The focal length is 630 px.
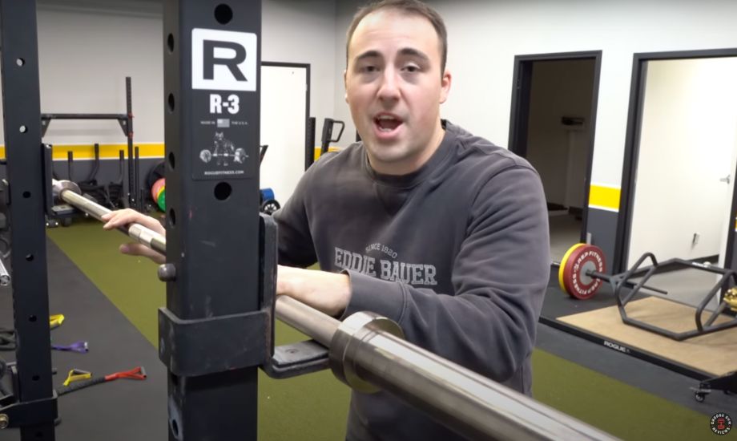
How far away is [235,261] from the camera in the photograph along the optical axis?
0.67 meters

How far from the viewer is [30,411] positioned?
2346 mm

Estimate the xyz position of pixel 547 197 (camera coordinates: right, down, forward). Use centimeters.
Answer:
(285, -36, 999)

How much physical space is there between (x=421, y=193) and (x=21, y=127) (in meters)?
1.54

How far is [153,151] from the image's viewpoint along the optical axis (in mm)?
8922

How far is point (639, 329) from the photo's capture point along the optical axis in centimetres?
478

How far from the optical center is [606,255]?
6.29 m

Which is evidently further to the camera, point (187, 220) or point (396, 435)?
point (396, 435)

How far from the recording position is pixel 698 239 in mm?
7102

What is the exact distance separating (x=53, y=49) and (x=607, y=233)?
6980mm

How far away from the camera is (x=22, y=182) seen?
215cm

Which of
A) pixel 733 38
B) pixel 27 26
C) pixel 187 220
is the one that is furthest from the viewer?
pixel 733 38

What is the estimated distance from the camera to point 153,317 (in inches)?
187

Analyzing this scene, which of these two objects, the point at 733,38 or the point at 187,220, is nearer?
the point at 187,220

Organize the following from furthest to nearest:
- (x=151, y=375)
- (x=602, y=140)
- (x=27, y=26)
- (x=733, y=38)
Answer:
(x=602, y=140) > (x=733, y=38) > (x=151, y=375) > (x=27, y=26)

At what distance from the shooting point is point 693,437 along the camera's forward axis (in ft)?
10.7

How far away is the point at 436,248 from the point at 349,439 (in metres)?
0.51

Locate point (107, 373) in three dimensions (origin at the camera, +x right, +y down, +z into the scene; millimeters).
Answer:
(-1556, 911, 3744)

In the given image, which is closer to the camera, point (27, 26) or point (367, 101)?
point (367, 101)

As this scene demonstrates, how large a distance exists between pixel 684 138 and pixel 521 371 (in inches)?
244

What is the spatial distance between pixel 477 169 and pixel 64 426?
280cm

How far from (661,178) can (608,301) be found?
5.39 ft

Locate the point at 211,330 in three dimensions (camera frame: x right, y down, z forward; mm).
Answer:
(-167, 117, 667)
